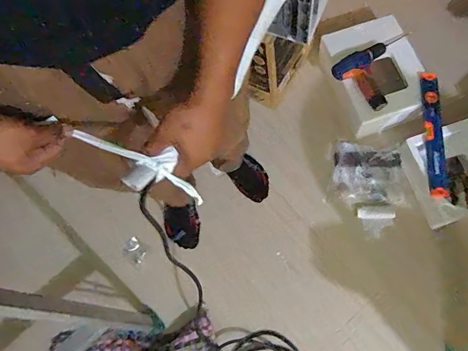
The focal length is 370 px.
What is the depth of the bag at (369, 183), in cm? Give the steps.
Endpoints: (369, 146), (369, 234)
Real size ≈ 28.9 cm
Apparent size = 234 − 146 = 88 px
Depth = focal length × real size / apparent size = 370 × 28.9 / 88 = 121.5 cm
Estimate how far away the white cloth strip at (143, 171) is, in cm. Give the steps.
Endpoints: (69, 131), (201, 204)
Real size ≈ 21.5 cm
Apparent size = √((201 − 69)² + (204 − 131)²) = 151 px
Depth = focal length × real size / apparent size = 370 × 21.5 / 151 = 52.7 cm
